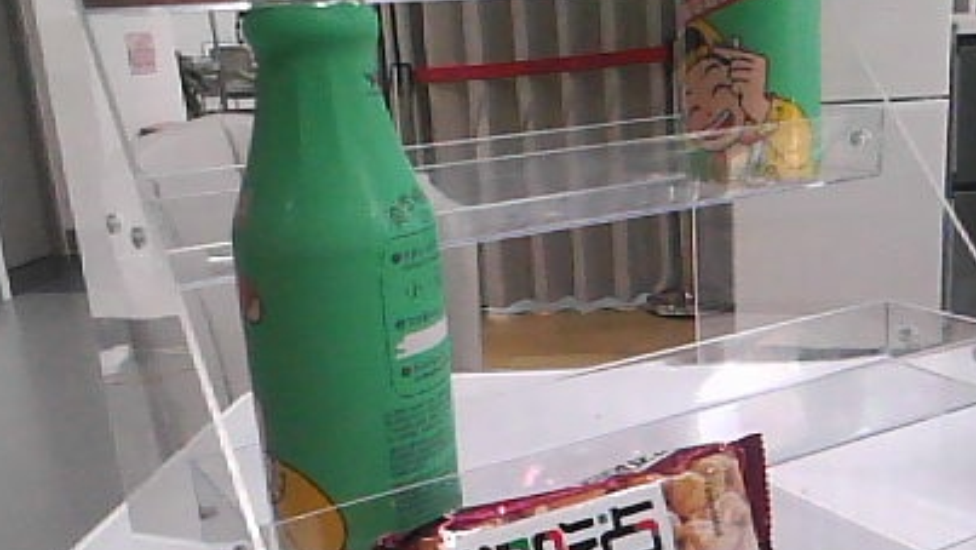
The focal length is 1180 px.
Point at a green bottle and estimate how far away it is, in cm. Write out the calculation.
Pixel: (337, 262)
Opposite edges: (236, 254), (433, 229)
Span in pixels = sqrt((433 - 236)^2 + (254 - 229)^2) = 199 px
Physical span: about 6.1 cm
Depth = focal length * physical span / span in pixels = 1180 * 6.1 / 199 = 36.2 cm
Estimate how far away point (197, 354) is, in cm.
38.7
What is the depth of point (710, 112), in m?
0.543
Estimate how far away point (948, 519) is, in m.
0.653
